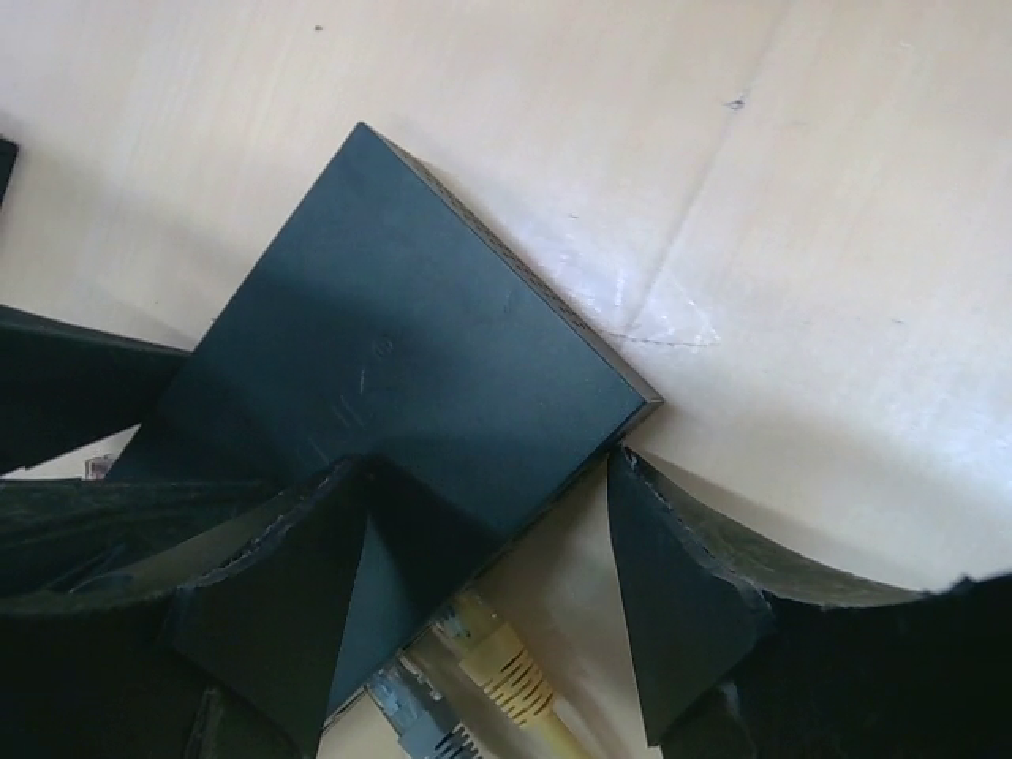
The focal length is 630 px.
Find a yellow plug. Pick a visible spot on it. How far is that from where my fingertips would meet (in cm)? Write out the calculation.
Where the fingertips would meet: pixel (487, 465), depth ≈ 14.9 cm
Yellow plug: pixel (494, 657), depth ≈ 15.2 cm
Ahead = object depth - fingertip depth = 15.2 - 14.9 = 0.3 cm
Right of the fingertips ≈ 0.2 cm
Down from the fingertips ≈ 4.7 cm
Total distance = √(ahead² + right² + down²) = √(0.3² + 0.2² + 4.7²) = 4.7 cm
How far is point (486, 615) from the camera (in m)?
0.16
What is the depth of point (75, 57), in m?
0.24
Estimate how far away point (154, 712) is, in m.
0.06
